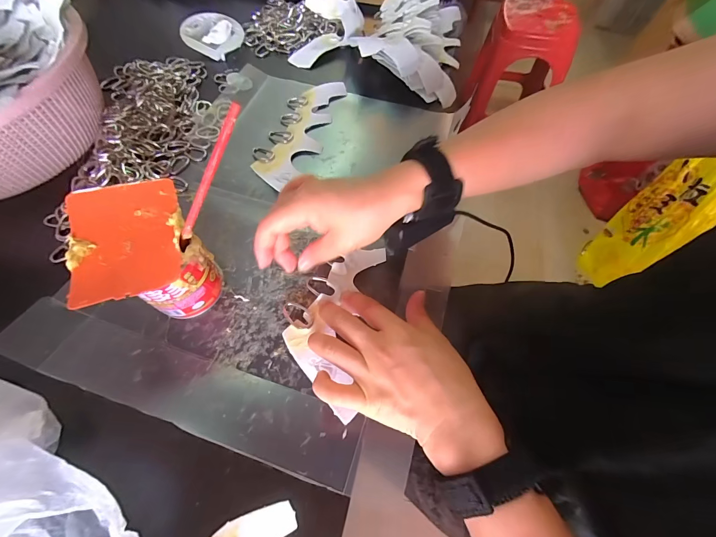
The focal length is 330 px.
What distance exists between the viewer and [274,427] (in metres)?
0.256

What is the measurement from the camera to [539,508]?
0.192 meters

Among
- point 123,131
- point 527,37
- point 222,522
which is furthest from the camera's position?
point 527,37

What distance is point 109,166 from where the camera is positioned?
36.5cm

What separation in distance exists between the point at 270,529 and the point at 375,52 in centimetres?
52.1

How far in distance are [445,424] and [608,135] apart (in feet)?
0.806

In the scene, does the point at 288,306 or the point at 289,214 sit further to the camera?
the point at 288,306

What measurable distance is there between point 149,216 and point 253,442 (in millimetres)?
199

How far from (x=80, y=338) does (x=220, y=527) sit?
7.92 inches

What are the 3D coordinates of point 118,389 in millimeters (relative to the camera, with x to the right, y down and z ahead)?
(-193, 97, 264)

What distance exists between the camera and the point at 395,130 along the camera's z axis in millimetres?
436

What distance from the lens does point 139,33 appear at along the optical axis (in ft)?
2.020

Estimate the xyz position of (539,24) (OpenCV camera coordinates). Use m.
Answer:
(0.625, -0.842, 1.133)

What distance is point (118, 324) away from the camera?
30.3cm

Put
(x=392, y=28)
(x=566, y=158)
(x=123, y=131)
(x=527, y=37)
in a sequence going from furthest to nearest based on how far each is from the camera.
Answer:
(x=527, y=37), (x=392, y=28), (x=123, y=131), (x=566, y=158)

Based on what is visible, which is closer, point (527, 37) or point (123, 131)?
point (123, 131)

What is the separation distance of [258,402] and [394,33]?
504 millimetres

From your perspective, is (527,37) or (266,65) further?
(527,37)

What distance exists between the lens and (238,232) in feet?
1.152

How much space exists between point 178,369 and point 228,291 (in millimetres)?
79

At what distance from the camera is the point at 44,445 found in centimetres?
24.5

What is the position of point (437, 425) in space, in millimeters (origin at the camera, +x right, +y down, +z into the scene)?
(52, 103, 216)

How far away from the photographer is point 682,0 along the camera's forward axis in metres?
1.246
